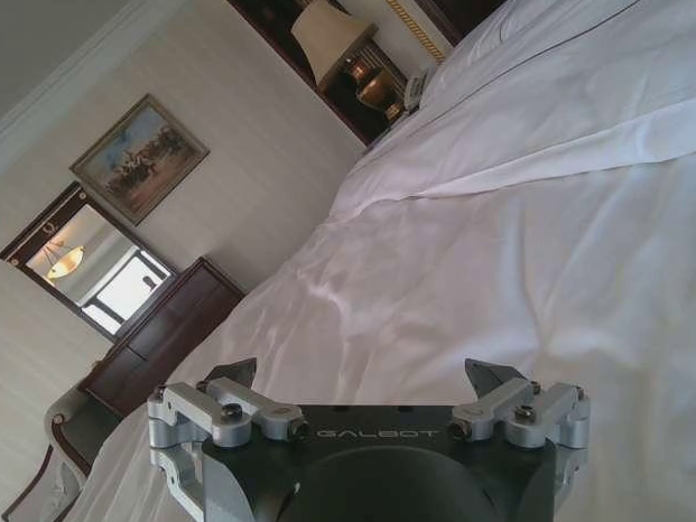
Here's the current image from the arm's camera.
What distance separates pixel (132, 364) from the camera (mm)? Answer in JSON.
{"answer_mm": 2808}
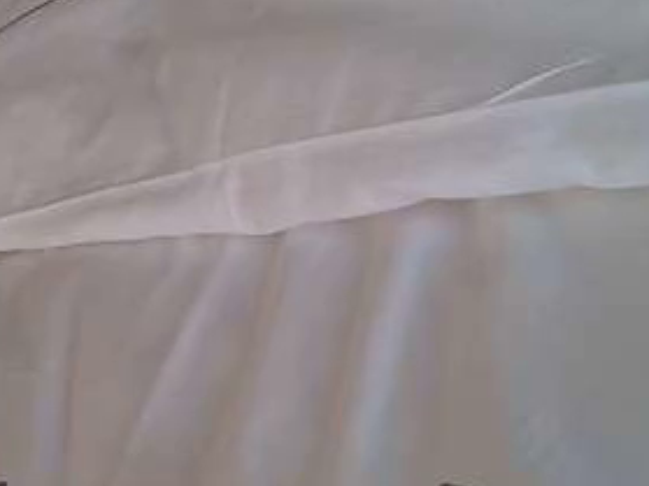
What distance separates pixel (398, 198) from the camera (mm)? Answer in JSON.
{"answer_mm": 325}
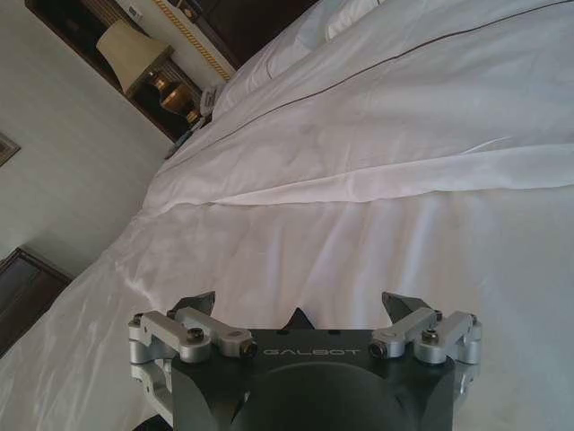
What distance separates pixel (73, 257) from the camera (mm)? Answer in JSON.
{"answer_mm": 3031}
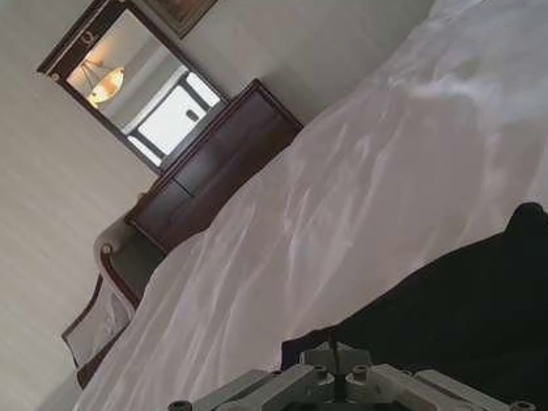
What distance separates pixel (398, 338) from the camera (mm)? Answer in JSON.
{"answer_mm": 295}
